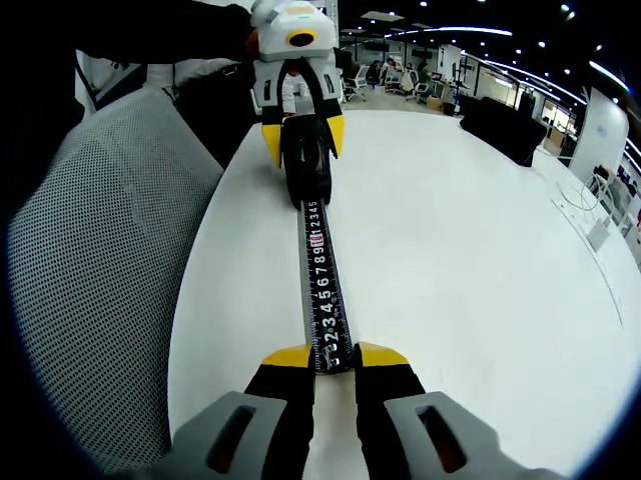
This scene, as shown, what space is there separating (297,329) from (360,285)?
0.056m

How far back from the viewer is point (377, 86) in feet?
12.157

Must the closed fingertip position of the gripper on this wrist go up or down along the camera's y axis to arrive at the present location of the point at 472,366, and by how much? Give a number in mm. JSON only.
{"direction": "down", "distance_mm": 22}

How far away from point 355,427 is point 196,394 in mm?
108

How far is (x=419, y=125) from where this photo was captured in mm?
416

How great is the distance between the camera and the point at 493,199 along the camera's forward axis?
223 millimetres

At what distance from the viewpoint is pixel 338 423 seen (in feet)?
0.302

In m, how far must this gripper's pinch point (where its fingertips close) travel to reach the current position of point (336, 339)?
0.004

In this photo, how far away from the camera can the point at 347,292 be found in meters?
0.153

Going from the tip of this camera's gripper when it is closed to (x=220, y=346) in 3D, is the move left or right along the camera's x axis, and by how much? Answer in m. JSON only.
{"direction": "left", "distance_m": 0.081}

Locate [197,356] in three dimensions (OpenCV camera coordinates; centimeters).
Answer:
(-9.6, 8.2, 11.9)

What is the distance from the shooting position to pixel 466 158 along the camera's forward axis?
302mm

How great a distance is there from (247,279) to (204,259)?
5.7 cm

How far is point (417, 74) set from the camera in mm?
3067

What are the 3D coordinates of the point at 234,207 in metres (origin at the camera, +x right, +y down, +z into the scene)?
(-0.110, -0.045, 0.229)

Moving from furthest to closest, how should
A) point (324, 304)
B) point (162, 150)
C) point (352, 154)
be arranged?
1. point (352, 154)
2. point (162, 150)
3. point (324, 304)

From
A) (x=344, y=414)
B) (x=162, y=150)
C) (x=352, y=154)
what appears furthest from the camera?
(x=352, y=154)

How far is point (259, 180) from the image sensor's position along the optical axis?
0.266 metres

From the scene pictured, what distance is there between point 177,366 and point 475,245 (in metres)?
0.281

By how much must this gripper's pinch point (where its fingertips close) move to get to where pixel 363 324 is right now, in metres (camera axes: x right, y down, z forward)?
(0.019, -0.009, 0.010)

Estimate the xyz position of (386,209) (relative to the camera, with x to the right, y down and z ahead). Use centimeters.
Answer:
(5.9, -3.7, 21.1)

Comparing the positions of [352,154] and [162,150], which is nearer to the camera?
[162,150]

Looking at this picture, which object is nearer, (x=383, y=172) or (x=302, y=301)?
(x=302, y=301)

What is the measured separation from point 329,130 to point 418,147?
0.663ft

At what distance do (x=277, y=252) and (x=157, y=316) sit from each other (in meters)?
0.139

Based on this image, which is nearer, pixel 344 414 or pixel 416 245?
pixel 344 414

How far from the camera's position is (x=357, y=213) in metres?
0.209
